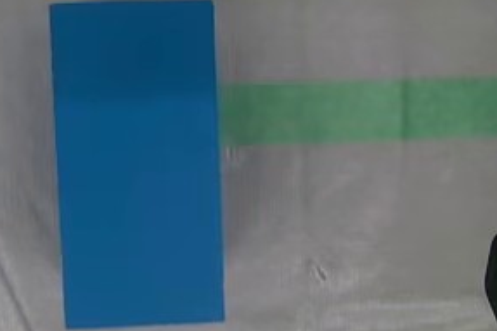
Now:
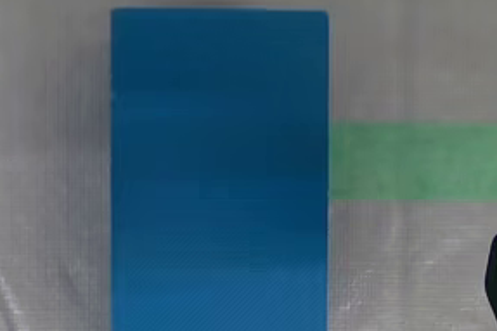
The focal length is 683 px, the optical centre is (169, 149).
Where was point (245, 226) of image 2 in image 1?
[157, 164]
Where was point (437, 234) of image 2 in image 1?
[331, 170]
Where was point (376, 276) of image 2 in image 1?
[283, 205]
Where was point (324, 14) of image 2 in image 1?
[211, 2]
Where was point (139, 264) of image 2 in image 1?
[79, 195]
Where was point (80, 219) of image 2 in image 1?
[44, 167]
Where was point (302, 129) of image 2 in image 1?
[197, 90]
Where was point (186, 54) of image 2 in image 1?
[107, 37]
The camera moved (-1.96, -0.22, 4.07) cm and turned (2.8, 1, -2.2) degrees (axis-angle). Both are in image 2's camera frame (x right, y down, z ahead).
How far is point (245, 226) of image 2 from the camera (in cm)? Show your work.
In image 1: (157, 164)
Lens distortion: small
With the camera's turn undone = (157, 164) rotated by (-2.8, -1, 2.2) degrees = (144, 197)
Parallax in x = 144 - 245 = -101 px
Pixels from centre = 144 - 169 = -25 px
Depth = (focal length * move right - pixels from centre * move ahead) / parallax = (683 * (-1.96) - (-25) * 4.07) / (-101) = (-1338.68 - (-101.75)) / (-101) = -1236.93 / (-101) = 12.2 cm
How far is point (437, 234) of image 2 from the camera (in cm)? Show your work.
In image 1: (331, 170)
Lens distortion: small
With the camera's turn undone = (331, 170) rotated by (-2.8, -1, 2.2) degrees = (317, 209)
Parallax in x = 317 - 437 = -120 px
Pixels from centre = 317 - 169 = 148 px
Depth = (focal length * move right - pixels from centre * move ahead) / parallax = (683 * (-1.96) - 148 * 4.07) / (-120) = (-1338.68 - 602.36) / (-120) = -1941.04 / (-120) = 16.2 cm
